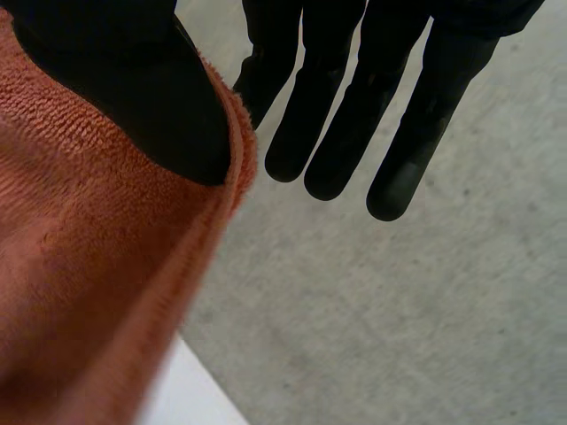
[INFO] the spot at pixel (279, 305) depth value: 676 mm.
[INFO] the spot at pixel (225, 266) distance to camera: 705 mm.
[INFO] Euclidean distance the spot at pixel (225, 266) to the spot at pixel (177, 411): 264 mm.
[INFO] depth at the spot at pixel (177, 411): 549 mm.
[INFO] the spot at pixel (489, 371) ↔ the spot at pixel (182, 374) distance: 536 mm.
[INFO] the spot at pixel (294, 272) camera range: 675 mm.
